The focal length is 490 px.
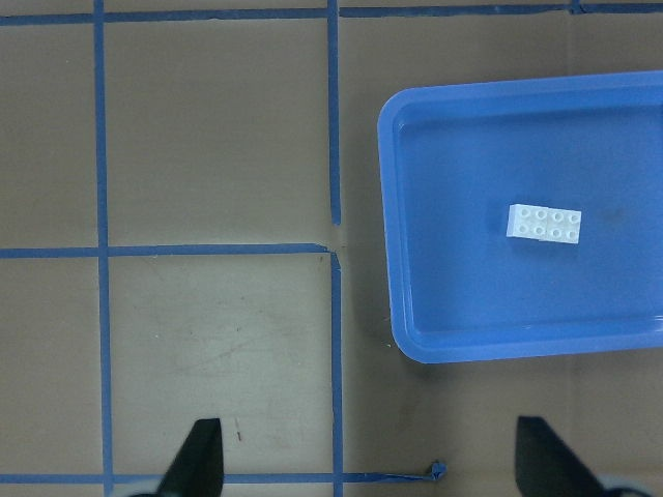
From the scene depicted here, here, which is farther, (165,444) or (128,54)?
(165,444)

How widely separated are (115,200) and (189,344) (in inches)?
6.38

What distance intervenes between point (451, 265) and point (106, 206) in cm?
35.0

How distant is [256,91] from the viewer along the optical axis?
1.543ft

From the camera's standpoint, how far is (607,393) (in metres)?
0.50

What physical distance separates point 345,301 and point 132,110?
0.28m

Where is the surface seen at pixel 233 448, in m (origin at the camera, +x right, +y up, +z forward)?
(-0.109, -0.208, 0.498)

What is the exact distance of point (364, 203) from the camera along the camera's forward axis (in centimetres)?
48.1

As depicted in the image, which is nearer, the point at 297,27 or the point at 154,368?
the point at 297,27

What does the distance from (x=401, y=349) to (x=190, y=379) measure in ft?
0.72

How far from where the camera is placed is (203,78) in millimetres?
469

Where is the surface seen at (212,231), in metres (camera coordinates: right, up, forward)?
(-0.127, 0.016, 0.485)

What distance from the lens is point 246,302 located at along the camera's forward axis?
490 millimetres

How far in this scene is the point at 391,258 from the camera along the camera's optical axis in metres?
0.46

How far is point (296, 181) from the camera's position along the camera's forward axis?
1.573 feet

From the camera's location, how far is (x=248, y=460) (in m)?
0.50

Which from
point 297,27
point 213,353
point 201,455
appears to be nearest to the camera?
point 201,455

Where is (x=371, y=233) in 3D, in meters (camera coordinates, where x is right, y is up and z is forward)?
(0.031, 0.014, 0.483)

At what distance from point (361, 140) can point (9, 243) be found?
36.8cm

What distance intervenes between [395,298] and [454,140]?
6.49 inches

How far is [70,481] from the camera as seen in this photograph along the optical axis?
19.75 inches

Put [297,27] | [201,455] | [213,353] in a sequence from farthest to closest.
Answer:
[213,353] → [297,27] → [201,455]

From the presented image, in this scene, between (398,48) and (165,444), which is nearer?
(398,48)
